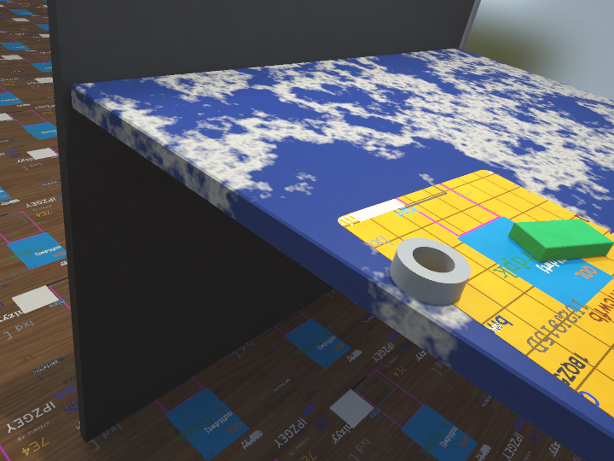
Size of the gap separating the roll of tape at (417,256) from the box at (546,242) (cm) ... 9.7 centimetres
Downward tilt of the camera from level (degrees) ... 32°
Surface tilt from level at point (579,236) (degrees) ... 0°
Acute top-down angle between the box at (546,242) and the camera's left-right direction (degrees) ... 21°
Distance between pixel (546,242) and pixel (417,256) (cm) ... 13.1 centimetres
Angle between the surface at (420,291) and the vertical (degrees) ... 0°
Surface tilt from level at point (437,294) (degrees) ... 90°
